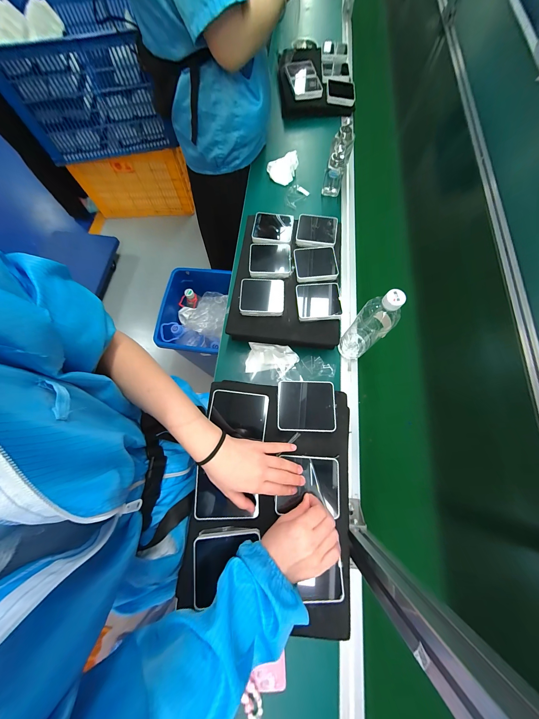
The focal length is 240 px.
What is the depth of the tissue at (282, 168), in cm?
74.3
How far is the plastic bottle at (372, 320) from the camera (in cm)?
47.3
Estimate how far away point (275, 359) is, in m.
0.56
